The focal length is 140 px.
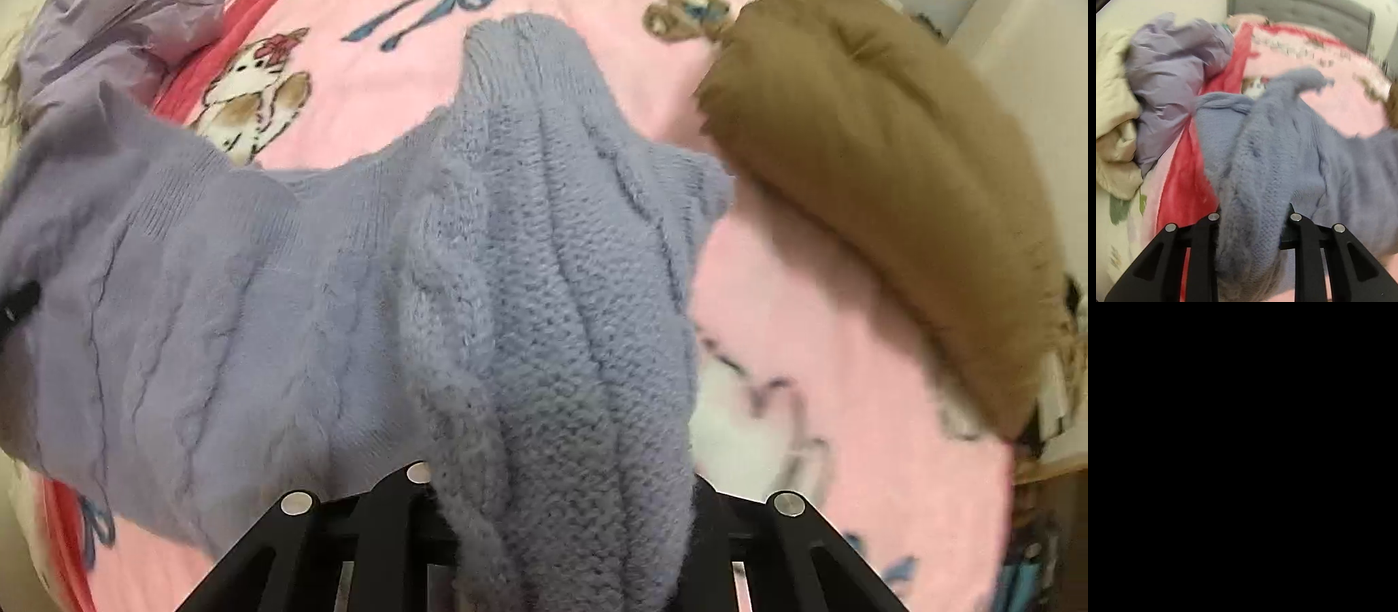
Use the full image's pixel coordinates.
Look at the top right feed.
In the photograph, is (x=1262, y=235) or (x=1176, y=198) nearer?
(x=1262, y=235)

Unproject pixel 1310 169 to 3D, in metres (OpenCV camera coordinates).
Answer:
(0.071, 0.021, 0.148)

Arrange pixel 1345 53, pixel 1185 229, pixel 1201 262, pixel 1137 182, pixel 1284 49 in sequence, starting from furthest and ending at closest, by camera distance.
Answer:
pixel 1345 53 → pixel 1284 49 → pixel 1137 182 → pixel 1185 229 → pixel 1201 262

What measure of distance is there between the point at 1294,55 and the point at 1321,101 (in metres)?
0.341

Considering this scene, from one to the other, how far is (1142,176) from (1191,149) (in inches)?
5.44

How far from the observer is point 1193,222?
0.209 metres

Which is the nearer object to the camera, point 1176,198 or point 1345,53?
point 1176,198

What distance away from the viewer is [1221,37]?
269mm

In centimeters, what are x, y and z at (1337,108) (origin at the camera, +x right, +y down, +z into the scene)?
(26.5, -12.8, 34.9)

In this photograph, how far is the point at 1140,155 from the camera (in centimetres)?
24.4

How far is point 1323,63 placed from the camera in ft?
1.657

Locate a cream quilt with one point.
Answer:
(1098,111)

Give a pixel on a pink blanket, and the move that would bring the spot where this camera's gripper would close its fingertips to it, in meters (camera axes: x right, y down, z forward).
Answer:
[1340,104], offset (0.276, -0.187, 0.231)

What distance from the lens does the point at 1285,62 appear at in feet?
1.549

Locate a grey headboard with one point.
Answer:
(1305, 13)

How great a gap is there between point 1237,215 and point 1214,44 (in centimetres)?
36.2

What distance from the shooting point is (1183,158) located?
10.62 inches

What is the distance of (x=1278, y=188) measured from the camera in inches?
3.09

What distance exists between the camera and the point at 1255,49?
53.9 centimetres

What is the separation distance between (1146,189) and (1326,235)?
32.3 cm

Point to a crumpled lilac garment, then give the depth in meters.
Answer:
(1170, 77), 0.218 meters

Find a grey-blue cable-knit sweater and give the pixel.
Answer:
[1340, 167]
